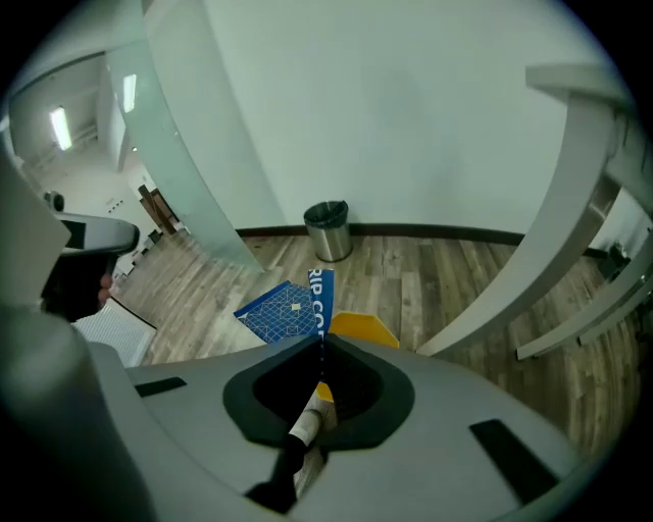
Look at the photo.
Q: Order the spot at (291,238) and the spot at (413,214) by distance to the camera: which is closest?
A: spot at (413,214)
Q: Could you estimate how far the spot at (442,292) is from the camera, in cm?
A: 63.6
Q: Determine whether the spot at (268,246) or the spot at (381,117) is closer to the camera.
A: spot at (381,117)
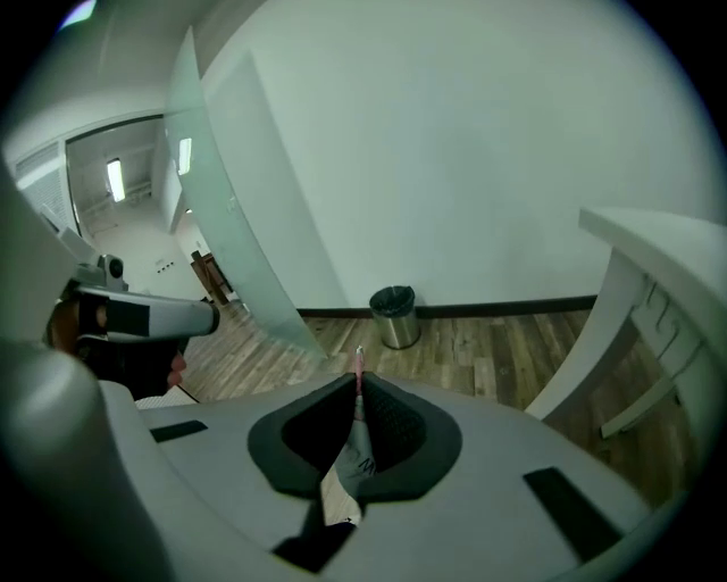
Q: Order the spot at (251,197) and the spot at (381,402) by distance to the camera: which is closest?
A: spot at (381,402)
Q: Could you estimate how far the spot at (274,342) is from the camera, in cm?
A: 138.6
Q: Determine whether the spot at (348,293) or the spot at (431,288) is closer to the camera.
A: spot at (431,288)
